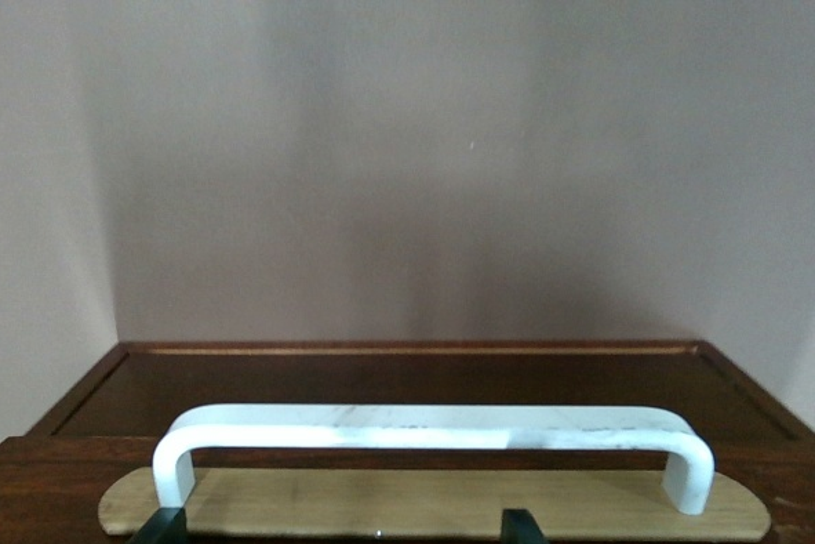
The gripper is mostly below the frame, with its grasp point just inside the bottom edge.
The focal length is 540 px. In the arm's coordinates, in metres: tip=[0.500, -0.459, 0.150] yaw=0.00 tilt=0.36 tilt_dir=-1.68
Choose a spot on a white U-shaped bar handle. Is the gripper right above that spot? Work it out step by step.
White U-shaped bar handle: pixel (230, 427)
Going straight down, the gripper lands at: (344, 539)
Error right in the picture: about -0.031 m
Error up in the picture: about 0.038 m
Picture right, in the arm's axes = (cos(yaw), sin(yaw)) = (cos(0.00), sin(0.00)) = (1.000, 0.000)
Picture up, in the arm's axes = (-sin(yaw), cos(yaw)) = (0.000, 1.000)
Move = error right * picture right + error up * picture up = -0.031 * (1.000, 0.000) + 0.038 * (0.000, 1.000) = (-0.031, 0.038) m
Goal = tip + move = (0.500, -0.459) + (-0.031, 0.038) = (0.469, -0.421) m
Distance to move = sqrt((-0.031)^2 + 0.038^2) = 0.049 m
Lined up (within 0.02 m)? 0.049 >= 0.02, so no
